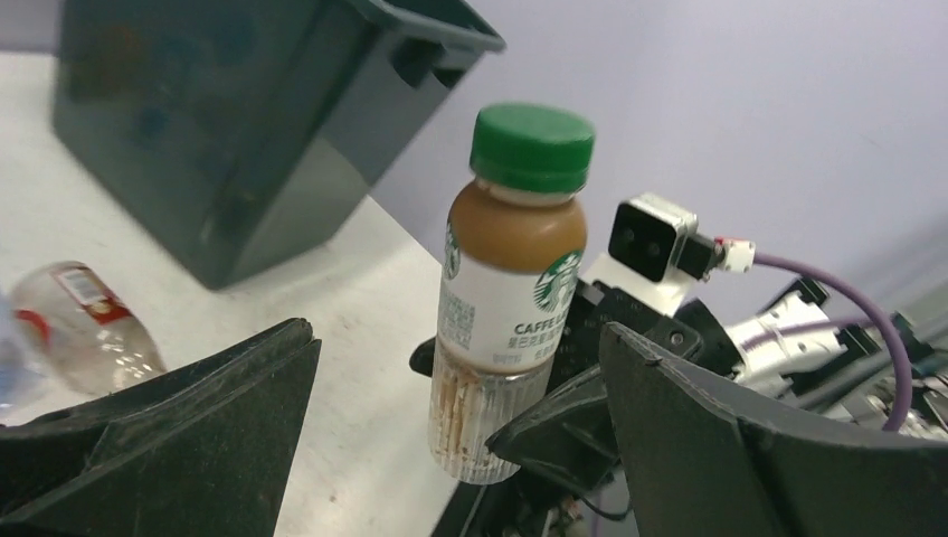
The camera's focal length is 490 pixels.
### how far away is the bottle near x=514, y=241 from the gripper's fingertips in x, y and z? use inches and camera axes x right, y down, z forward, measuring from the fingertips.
[0.8, -1.1, 0.6]

